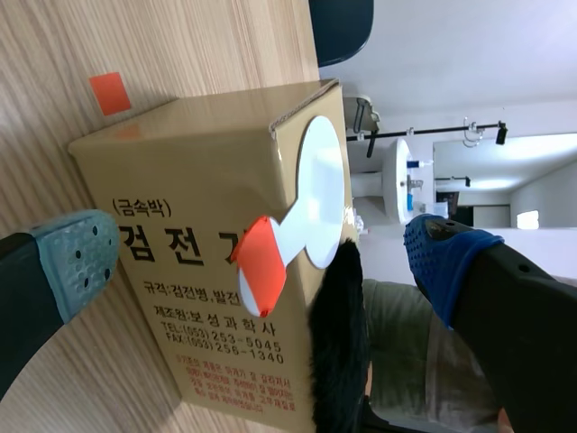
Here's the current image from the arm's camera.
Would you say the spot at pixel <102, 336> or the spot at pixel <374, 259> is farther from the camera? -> the spot at pixel <374, 259>
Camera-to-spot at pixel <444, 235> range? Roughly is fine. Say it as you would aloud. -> ten centimetres
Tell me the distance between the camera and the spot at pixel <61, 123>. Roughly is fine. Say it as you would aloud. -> sixteen centimetres
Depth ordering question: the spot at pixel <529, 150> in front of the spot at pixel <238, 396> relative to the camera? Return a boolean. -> false
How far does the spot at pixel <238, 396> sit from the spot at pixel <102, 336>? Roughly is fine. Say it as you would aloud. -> eight centimetres
